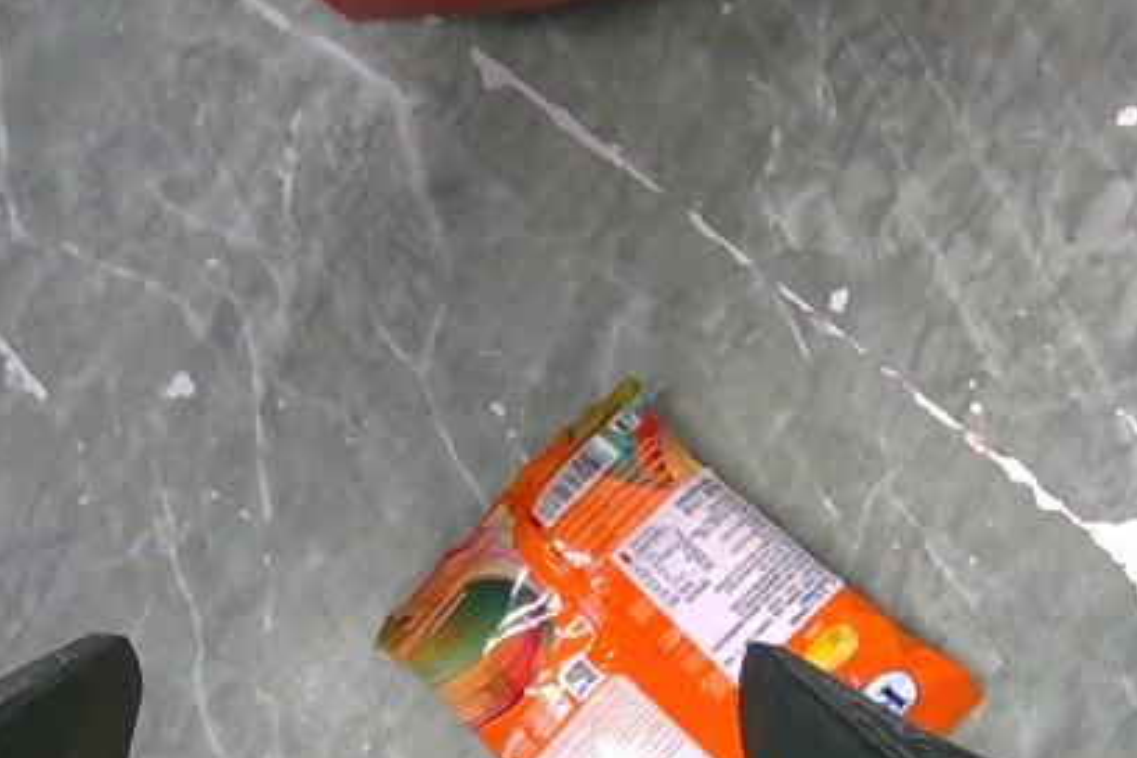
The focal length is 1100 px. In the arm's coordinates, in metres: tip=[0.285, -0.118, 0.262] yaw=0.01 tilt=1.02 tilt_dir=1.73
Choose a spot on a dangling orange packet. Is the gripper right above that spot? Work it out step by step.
Dangling orange packet: at (581, 631)
Going straight down, the gripper lands at: (650, 675)
Error right in the picture ~ -0.023 m
Error up in the picture ~ 0.015 m
Picture right, in the arm's axes = (cos(yaw), sin(yaw)) = (cos(0.01), sin(0.01)) = (1.000, 0.010)
Picture up, in the arm's axes = (-sin(yaw), cos(yaw)) = (-0.010, 1.000)
Move = error right * picture right + error up * picture up = -0.023 * (1.000, 0.010) + 0.015 * (-0.010, 1.000) = (-0.023, 0.015) m
Target = tip + move = (0.285, -0.118) + (-0.023, 0.015) = (0.262, -0.103) m
Length of the move = sqrt((-0.023)**2 + 0.015**2) = 0.027 m
Lined up (within 0.02 m)? 0.027 >= 0.02, so no
